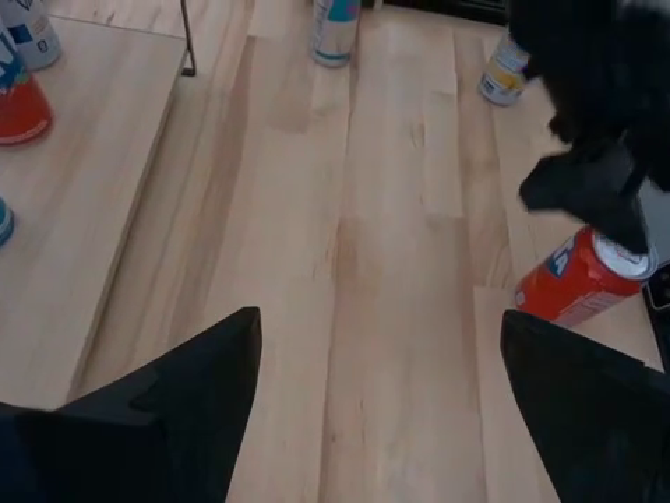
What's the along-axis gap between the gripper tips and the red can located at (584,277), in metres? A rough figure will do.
0.24
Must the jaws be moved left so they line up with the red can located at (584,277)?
No
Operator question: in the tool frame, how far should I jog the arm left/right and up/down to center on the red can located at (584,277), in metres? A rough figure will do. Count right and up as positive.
0.17, -0.08
